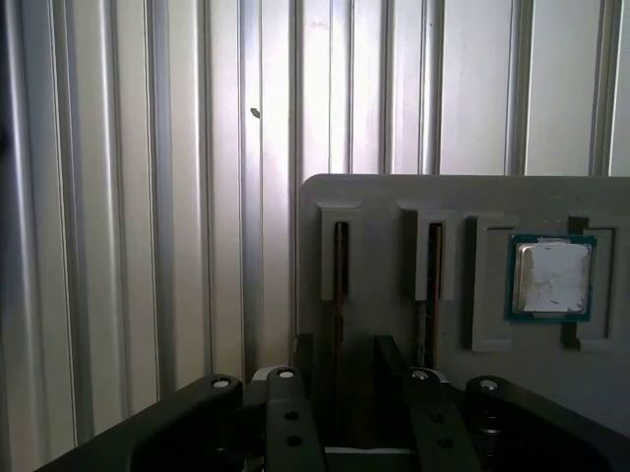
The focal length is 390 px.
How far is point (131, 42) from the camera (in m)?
0.167
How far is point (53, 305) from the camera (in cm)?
17.7
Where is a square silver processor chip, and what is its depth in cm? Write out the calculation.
Position in the image: (552, 267)
Edges: (514, 274), (588, 279)
Size in pixels = √((588 - 514)² + (279 - 274)²) = 74 px
True size ≈ 3.2 cm
Depth = focal length · true size / size in pixels = 390 · 3.2 / 74 = 16.9 cm
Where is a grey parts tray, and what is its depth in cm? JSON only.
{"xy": [574, 363], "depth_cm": 17.6}
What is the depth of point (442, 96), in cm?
17.1
